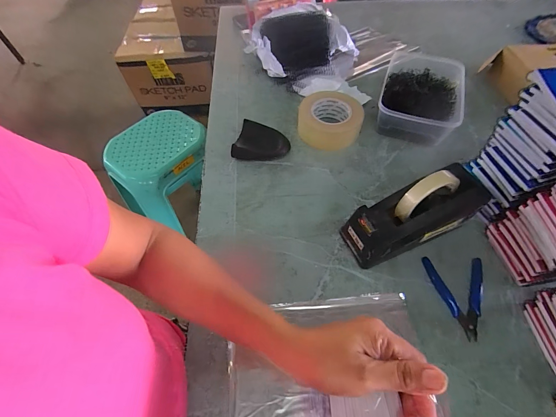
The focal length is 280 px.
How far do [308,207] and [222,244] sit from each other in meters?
0.165

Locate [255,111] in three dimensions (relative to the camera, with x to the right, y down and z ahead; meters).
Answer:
(-0.052, -0.225, 0.662)

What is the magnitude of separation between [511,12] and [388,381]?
4.907 ft

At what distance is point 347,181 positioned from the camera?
0.552 metres

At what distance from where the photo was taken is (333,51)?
30.97 inches

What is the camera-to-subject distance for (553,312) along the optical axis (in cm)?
37.9

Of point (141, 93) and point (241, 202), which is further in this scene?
point (141, 93)

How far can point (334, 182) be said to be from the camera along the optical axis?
0.550 m

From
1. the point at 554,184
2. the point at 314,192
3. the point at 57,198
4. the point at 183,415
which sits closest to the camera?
the point at 57,198

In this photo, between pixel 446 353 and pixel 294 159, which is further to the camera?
pixel 294 159

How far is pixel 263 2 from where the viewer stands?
763 millimetres

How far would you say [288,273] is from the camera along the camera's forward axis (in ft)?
1.462

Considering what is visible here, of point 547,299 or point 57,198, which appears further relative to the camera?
point 547,299

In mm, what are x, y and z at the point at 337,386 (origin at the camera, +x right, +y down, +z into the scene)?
(44, 130, 208)

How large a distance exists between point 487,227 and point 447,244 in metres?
0.079

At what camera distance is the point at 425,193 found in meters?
0.390

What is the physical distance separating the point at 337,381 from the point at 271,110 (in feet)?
1.904

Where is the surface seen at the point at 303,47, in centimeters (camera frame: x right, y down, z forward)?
(6.8, -43.1, 76.1)

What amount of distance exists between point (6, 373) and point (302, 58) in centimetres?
83.4

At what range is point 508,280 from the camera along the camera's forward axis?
443 millimetres

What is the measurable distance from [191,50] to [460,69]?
1318 mm

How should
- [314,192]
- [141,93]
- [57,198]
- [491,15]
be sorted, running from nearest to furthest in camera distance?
1. [57,198]
2. [314,192]
3. [491,15]
4. [141,93]

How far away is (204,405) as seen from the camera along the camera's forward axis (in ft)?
1.166
